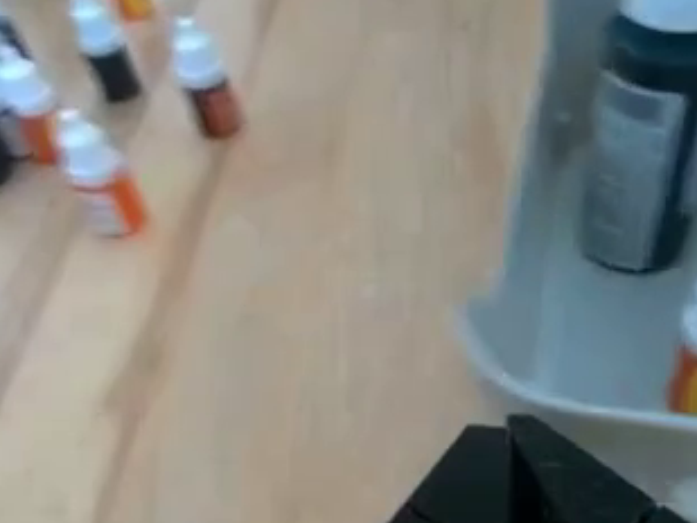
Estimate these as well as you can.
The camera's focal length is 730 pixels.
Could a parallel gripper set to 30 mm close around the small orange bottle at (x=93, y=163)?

yes

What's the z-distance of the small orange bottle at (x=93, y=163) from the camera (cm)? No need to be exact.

25 cm

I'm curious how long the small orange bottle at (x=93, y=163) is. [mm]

48 mm

